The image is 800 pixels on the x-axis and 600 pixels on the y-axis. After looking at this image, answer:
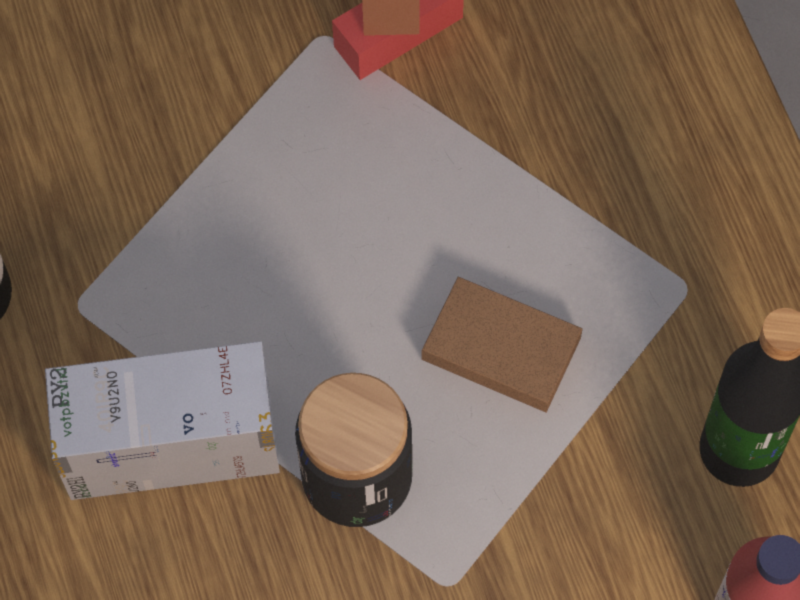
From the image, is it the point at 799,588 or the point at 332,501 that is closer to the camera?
the point at 799,588

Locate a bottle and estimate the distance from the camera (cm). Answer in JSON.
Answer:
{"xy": [755, 404], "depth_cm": 152.9}

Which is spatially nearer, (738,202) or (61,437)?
(61,437)

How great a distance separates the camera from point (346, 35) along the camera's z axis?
69.57 inches

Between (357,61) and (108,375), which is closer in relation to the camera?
(108,375)

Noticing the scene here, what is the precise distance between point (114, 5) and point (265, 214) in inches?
8.85

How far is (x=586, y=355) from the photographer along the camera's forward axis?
1.706 m

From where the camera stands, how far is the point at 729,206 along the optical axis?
1.755m

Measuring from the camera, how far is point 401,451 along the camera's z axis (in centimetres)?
156.7

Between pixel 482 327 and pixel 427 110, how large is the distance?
0.199 metres

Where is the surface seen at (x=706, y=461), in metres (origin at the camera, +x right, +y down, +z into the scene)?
(0.224, 0.118, 1.664)

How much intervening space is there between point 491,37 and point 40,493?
0.507m

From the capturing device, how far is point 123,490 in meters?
1.660

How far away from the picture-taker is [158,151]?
5.831 feet

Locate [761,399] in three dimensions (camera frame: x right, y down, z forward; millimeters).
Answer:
(242, 67, 1523)

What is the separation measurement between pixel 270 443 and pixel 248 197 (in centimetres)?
23.6

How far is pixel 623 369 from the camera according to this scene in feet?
5.581

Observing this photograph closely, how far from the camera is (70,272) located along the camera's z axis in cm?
173.8
